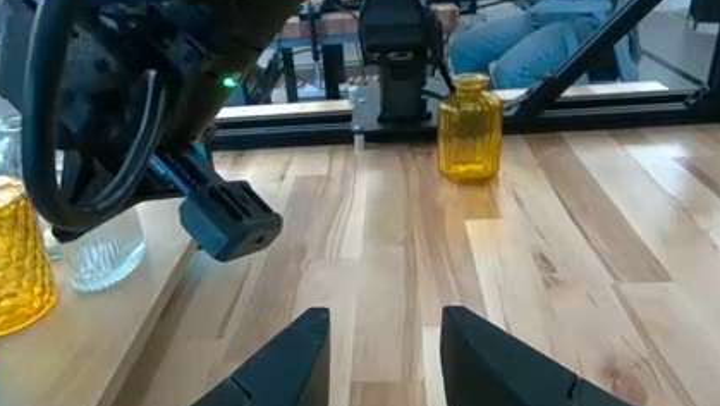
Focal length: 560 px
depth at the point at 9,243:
303 millimeters.
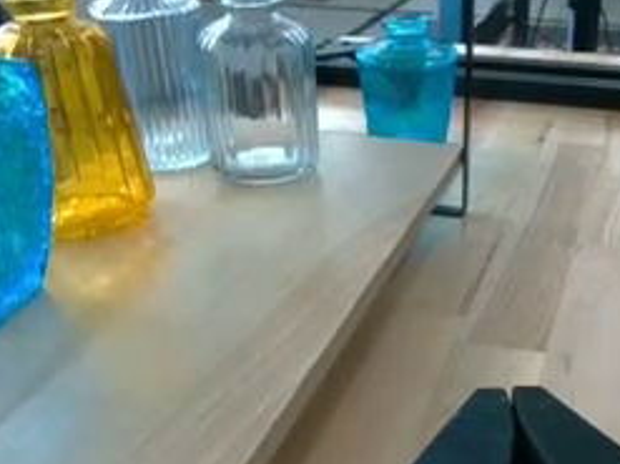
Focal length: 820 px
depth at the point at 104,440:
271 millimeters.
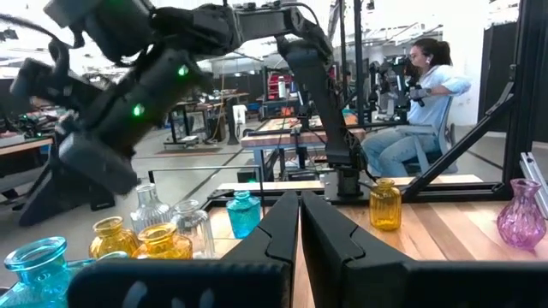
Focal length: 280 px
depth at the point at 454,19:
3763 millimeters.
